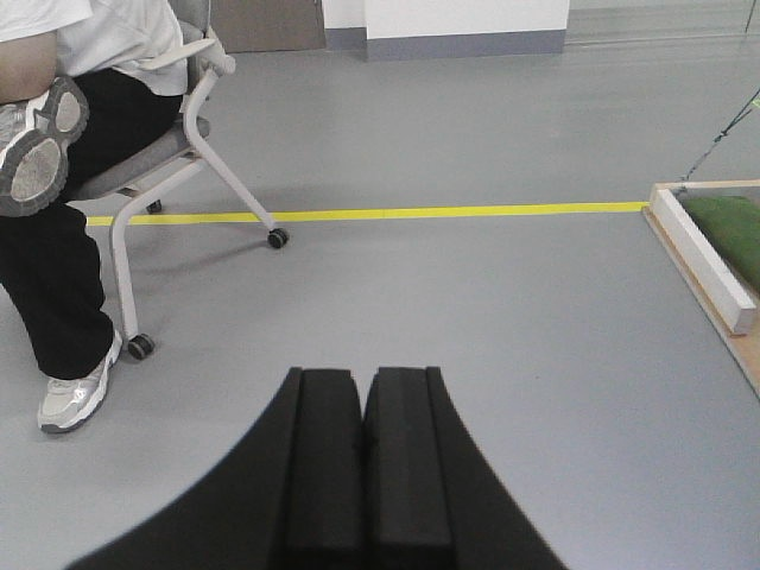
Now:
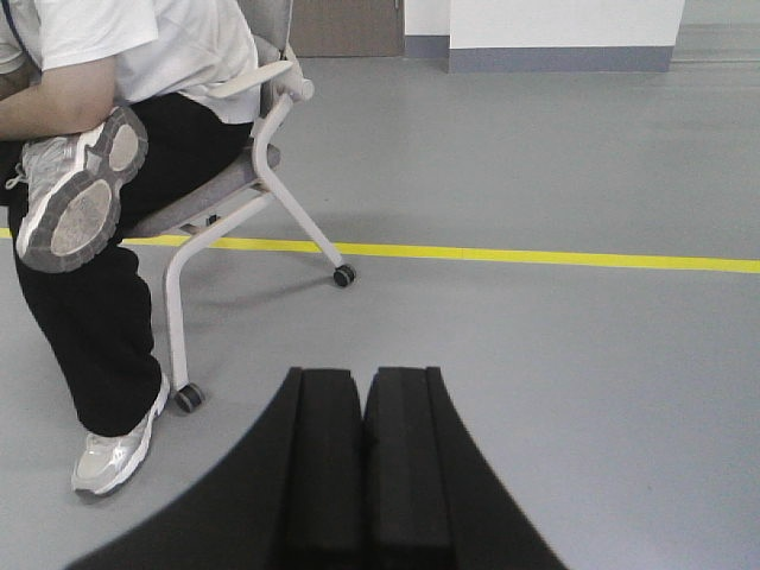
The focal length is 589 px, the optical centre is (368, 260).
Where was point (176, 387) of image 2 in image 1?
[128, 337]
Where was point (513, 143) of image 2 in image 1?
[427, 119]
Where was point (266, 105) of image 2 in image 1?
[193, 80]
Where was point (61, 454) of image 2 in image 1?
[24, 404]
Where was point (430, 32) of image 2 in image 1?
[348, 25]
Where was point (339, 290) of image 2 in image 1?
[274, 251]
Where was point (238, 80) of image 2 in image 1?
[166, 55]
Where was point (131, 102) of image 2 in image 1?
[70, 76]
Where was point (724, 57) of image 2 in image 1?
[612, 37]
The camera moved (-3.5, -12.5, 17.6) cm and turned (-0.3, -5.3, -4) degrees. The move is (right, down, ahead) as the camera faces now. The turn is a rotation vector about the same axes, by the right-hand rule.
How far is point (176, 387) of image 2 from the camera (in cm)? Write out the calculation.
In image 1: (128, 337)
Lens distortion: small
With the camera's turn undone = (128, 337) rotated by (0.3, 5.3, 4) degrees = (185, 317)
Shift in y = 317 - 387 = -70 px
Pixels from centre = 317 - 260 = 57 px
Depth = (focal length * move down - pixels from centre * move ahead) / shift = (589 * (-12.5) - 57 * 17.6) / (-70) = (-7362.5 - 1003.2) / (-70) = -8365.7 / (-70) = 119.5 cm
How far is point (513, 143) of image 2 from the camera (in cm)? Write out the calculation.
In image 1: (427, 119)
Lens distortion: small
With the camera's turn undone = (427, 119) rotated by (0.3, 5.3, 4) degrees = (493, 120)
Shift in y = 120 - 143 = -23 px
Pixels from centre = 120 - 260 = -140 px
Depth = (focal length * move down - pixels from centre * move ahead) / shift = (589 * (-12.5) - (-140) * 17.6) / (-23) = (-7362.5 - (-2464)) / (-23) = -4898.5 / (-23) = 213.0 cm
